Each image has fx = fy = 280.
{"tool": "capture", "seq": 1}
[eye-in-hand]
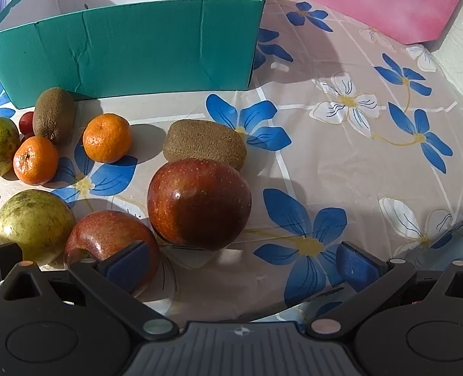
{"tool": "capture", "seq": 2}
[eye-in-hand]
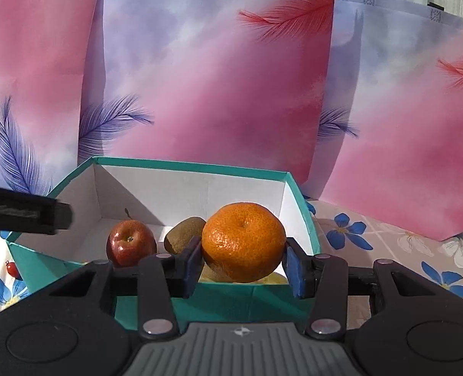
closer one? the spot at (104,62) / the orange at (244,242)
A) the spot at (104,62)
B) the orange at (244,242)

B) the orange at (244,242)

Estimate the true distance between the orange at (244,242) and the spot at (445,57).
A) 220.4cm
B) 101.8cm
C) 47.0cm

C) 47.0cm

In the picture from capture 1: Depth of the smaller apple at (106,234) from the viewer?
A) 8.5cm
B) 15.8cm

B) 15.8cm

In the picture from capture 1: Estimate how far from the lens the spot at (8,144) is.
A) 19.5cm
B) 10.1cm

A) 19.5cm

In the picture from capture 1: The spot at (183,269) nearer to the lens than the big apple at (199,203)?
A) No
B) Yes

A) No

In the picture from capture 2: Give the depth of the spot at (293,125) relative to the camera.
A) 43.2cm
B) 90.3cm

A) 43.2cm

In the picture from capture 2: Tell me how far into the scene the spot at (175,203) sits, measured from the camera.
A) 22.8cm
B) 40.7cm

B) 40.7cm

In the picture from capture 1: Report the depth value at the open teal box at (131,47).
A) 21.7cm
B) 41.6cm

A) 21.7cm

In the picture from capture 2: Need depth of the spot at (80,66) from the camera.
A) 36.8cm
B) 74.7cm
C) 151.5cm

A) 36.8cm

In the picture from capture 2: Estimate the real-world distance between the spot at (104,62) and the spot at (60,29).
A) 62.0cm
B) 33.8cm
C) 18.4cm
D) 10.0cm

D) 10.0cm

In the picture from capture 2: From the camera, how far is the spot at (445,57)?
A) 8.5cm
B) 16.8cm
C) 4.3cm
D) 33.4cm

D) 33.4cm

